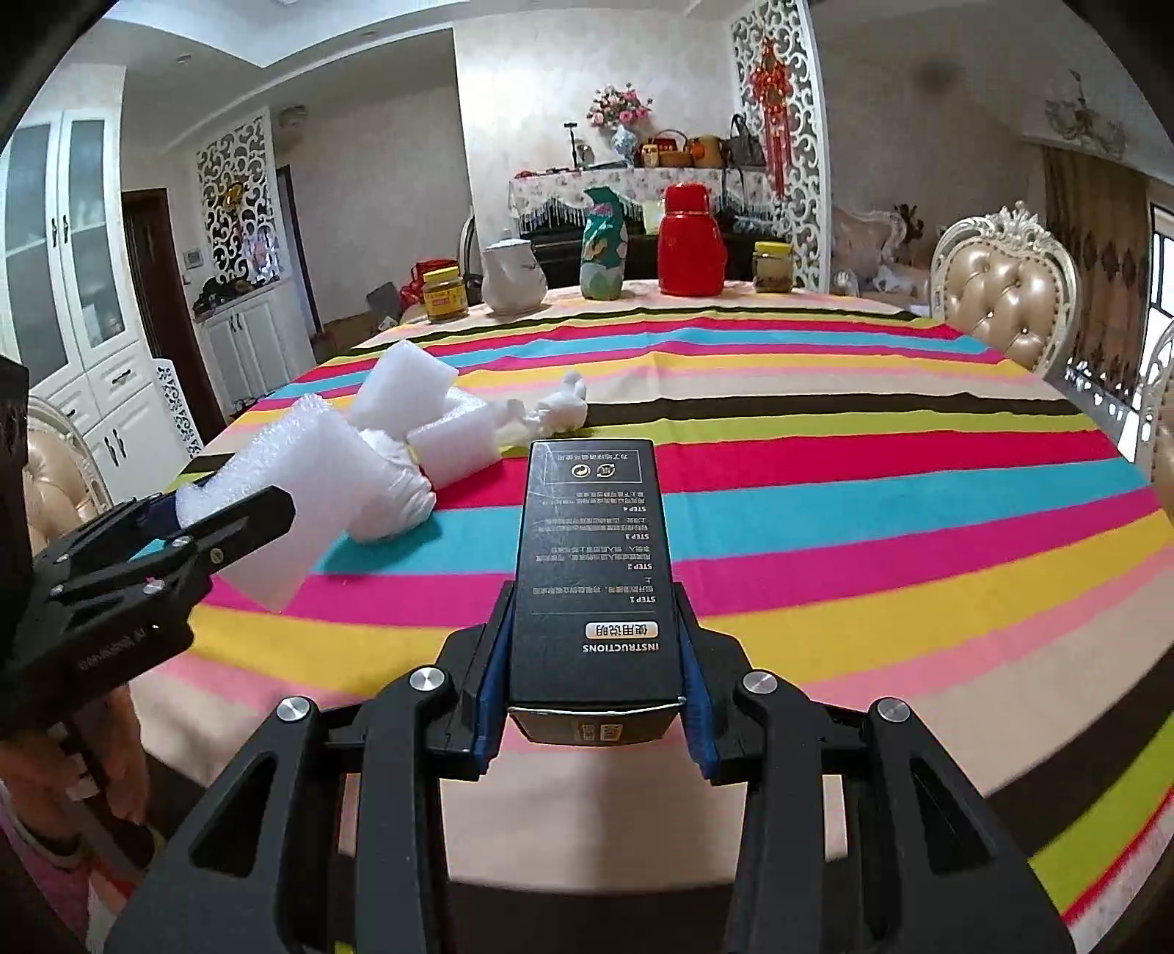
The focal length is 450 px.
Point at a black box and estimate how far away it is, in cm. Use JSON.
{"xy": [593, 650], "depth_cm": 9.4}
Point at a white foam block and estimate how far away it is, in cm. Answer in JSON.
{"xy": [401, 395], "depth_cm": 30.9}
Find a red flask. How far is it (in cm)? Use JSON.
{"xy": [690, 249], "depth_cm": 79.7}
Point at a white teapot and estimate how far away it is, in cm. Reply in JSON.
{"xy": [511, 286], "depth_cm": 78.3}
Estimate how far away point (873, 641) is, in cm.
18.5
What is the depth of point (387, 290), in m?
3.493
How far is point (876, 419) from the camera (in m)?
0.372
